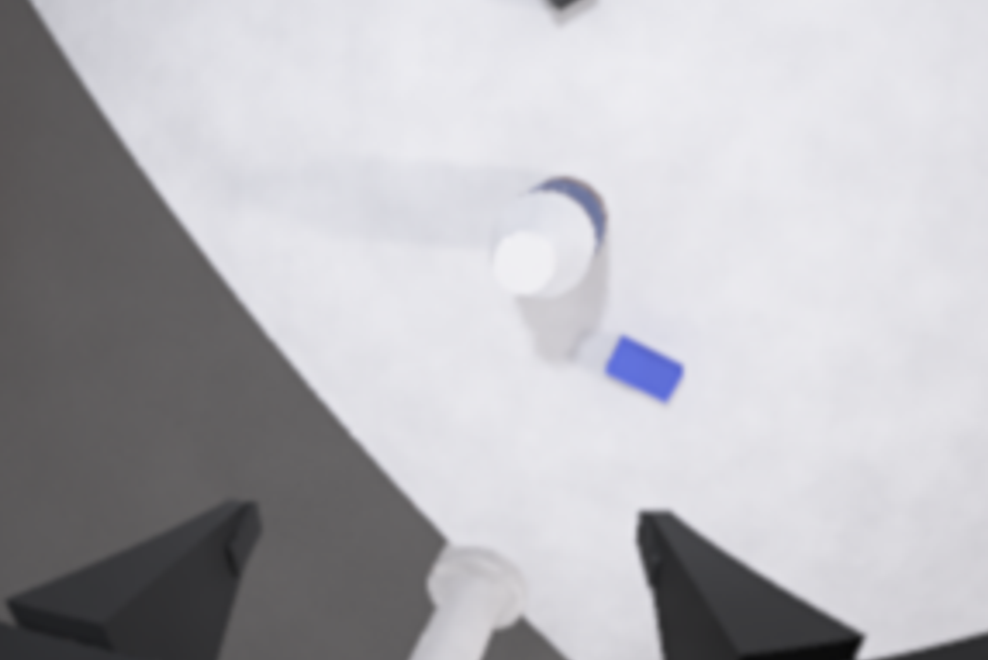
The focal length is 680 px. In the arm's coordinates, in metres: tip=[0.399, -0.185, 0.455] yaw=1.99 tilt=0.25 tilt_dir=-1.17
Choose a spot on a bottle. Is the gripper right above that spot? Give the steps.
Bottle: pixel (551, 226)
Spot straight below the gripper: (625, 199)
Error right in the picture ≈ -0.030 m
Error up in the picture ≈ 0.002 m
Picture right, in the arm's axes = (cos(yaw), sin(yaw)) = (cos(1.99), sin(1.99)) = (-0.407, 0.913)
Picture up, in the arm's axes = (-sin(yaw), cos(yaw)) = (-0.913, -0.407)
Move = error right * picture right + error up * picture up = -0.030 * (-0.407, 0.913) + 0.002 * (-0.913, -0.407) = (0.010, -0.028) m
Goal = tip + move = (0.399, -0.185) + (0.010, -0.028) = (0.409, -0.213) m
Length of the move = sqrt(0.010^2 + (-0.028)^2) = 0.030 m
Lined up (within 0.02 m)? 0.030 >= 0.02, so no
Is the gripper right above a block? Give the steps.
Block: pixel (644, 368)
Spot straight below the gripper: (625, 199)
Error right in the picture ≈ 0.022 m
Error up in the picture ≈ -0.116 m
Picture right, in the arm's axes = (cos(yaw), sin(yaw)) = (cos(1.99), sin(1.99)) = (-0.407, 0.913)
Picture up, in the arm's axes = (-sin(yaw), cos(yaw)) = (-0.913, -0.407)
Move = error right * picture right + error up * picture up = 0.022 * (-0.407, 0.913) + (-0.116) * (-0.913, -0.407) = (0.097, 0.067) m
Goal = tip + move = (0.399, -0.185) + (0.097, 0.067) = (0.496, -0.118) m
Length of the move = sqrt(0.097^2 + 0.067^2) = 0.118 m
Lined up (within 0.02 m)? 0.118 >= 0.02, so no
